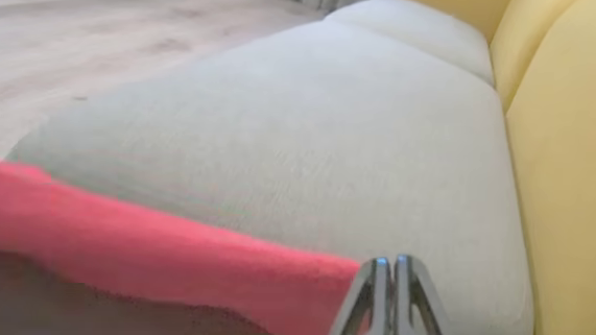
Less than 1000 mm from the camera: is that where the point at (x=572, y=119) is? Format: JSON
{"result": true}
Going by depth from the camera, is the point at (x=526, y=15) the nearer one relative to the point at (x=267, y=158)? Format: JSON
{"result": false}
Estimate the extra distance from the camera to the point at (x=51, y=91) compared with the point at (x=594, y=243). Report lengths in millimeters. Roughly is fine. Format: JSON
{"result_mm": 942}
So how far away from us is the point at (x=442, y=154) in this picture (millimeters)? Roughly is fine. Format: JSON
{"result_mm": 708}
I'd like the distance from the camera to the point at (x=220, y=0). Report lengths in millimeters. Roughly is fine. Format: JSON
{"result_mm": 2882}
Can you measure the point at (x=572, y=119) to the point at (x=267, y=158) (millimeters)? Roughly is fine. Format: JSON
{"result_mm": 473}
